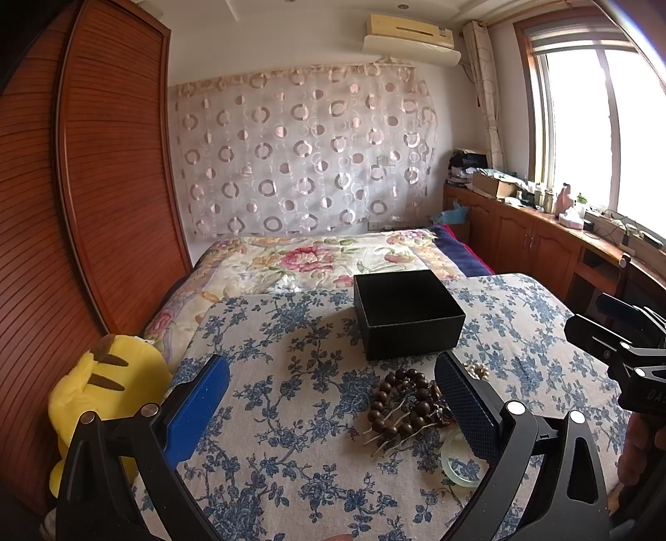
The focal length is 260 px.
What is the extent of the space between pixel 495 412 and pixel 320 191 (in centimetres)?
220.0

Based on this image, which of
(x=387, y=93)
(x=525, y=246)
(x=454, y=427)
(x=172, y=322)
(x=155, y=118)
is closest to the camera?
(x=454, y=427)

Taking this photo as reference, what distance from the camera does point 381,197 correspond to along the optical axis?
215.6cm

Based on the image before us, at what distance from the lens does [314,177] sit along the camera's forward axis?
2029mm

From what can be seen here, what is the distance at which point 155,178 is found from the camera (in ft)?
3.02

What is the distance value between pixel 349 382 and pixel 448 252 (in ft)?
3.99

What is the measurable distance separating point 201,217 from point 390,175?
1726mm

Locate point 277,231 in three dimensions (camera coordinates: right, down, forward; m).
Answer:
(-0.487, -0.458, 2.211)

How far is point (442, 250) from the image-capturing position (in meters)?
1.33

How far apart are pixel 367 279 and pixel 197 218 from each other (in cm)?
216.2

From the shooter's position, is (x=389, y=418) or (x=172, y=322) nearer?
(x=389, y=418)

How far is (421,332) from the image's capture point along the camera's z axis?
0.957 ft

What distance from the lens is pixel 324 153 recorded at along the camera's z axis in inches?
76.44

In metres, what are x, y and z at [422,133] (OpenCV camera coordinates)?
(0.793, -1.323, 1.892)

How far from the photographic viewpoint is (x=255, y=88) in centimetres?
158.8

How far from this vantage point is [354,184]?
2098 millimetres

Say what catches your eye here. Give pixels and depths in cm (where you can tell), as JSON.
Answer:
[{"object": "pale green jade bangle", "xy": [460, 468]}, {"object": "floral quilt", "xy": [316, 262], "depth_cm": 125.8}, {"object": "open black box", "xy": [408, 316]}, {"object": "wooden wardrobe", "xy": [83, 208]}, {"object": "yellow plush toy", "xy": [96, 400]}]

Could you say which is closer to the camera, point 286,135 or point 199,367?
point 199,367
